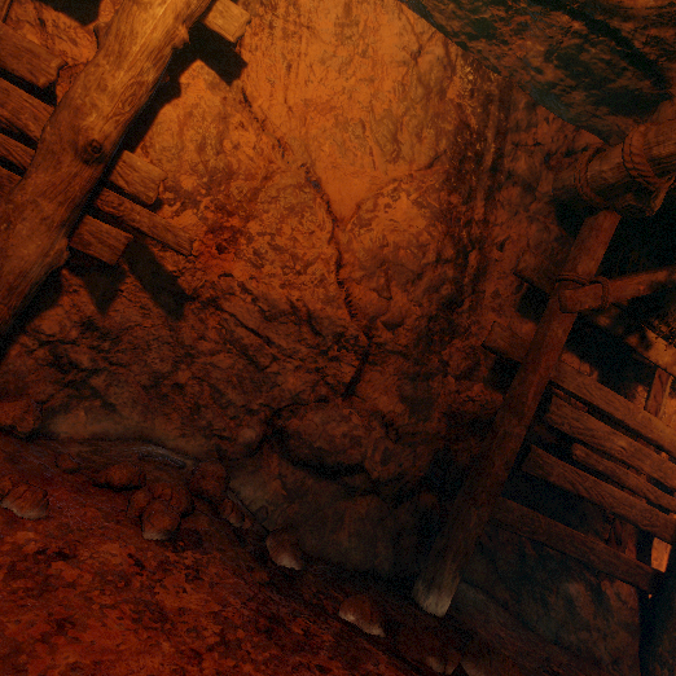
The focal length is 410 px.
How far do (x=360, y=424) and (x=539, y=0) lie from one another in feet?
11.8

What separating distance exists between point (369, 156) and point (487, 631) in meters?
4.25

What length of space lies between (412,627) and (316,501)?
3.69 ft

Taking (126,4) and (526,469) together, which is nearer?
(126,4)

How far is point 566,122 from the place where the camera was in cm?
400

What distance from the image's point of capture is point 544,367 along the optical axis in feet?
11.3

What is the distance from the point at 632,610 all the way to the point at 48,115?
643 centimetres

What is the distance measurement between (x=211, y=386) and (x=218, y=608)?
1799 mm

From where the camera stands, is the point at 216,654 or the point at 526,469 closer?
the point at 216,654

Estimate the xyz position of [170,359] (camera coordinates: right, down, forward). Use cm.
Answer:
(-137, 17, 343)

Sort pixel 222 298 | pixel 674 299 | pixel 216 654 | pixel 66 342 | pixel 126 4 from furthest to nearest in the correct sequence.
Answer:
pixel 674 299, pixel 222 298, pixel 66 342, pixel 126 4, pixel 216 654

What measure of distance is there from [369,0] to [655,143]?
264 centimetres

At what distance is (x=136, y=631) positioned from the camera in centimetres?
175

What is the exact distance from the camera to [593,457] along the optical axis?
386 centimetres

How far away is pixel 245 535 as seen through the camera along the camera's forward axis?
3043 mm

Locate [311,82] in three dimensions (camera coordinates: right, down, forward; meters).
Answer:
(-0.23, -2.24, 3.61)

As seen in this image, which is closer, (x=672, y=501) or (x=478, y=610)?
(x=478, y=610)

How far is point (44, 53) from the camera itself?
8.71 feet

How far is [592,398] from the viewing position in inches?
149

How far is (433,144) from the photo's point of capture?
150 inches

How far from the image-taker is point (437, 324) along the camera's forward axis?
385 centimetres

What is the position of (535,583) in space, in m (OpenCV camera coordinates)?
(2.03, 2.51, 4.21)

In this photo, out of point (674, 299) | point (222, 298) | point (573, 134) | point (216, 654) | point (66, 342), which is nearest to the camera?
point (216, 654)
